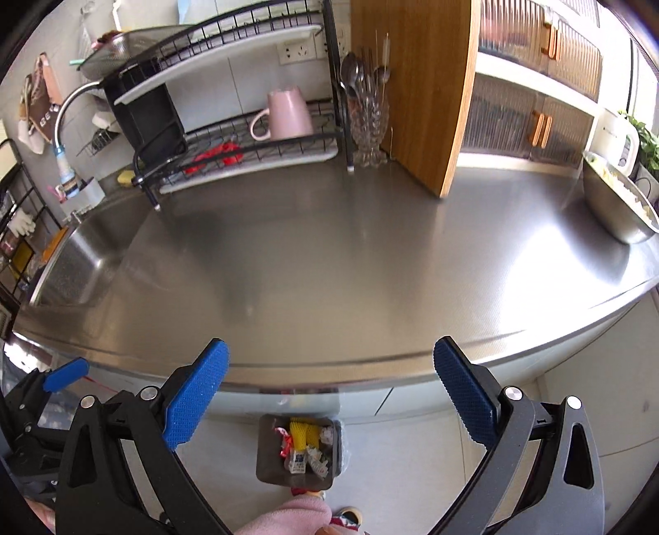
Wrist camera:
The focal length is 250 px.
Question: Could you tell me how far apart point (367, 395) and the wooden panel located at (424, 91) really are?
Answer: ~47.9 centimeters.

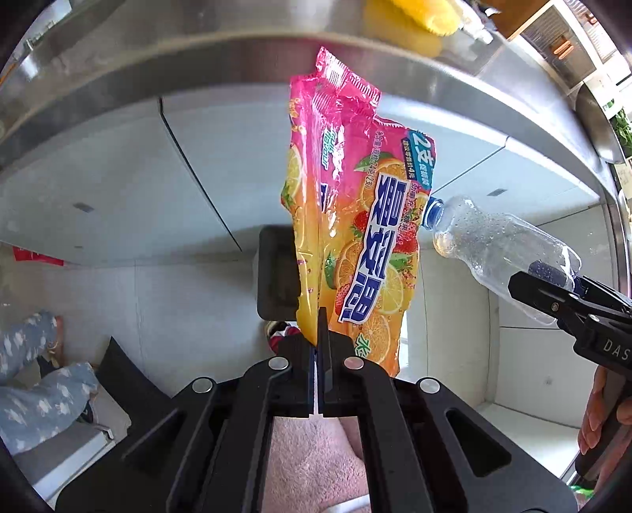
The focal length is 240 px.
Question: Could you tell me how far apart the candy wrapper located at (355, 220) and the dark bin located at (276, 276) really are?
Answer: ~40.8 centimeters.

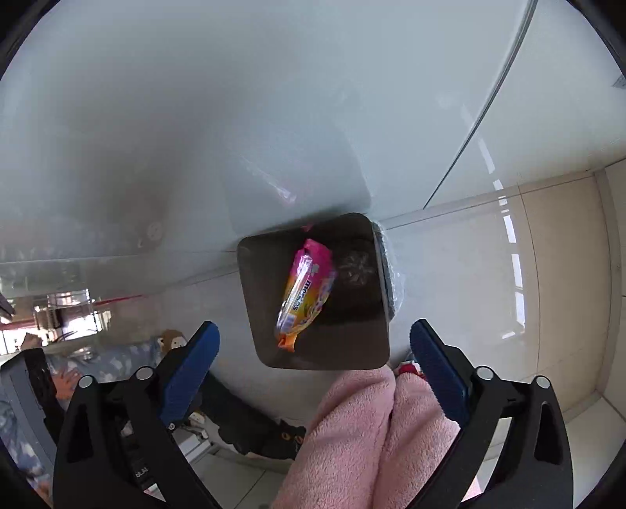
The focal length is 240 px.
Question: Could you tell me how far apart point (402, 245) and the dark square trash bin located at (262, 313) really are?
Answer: ~40.9 centimeters.

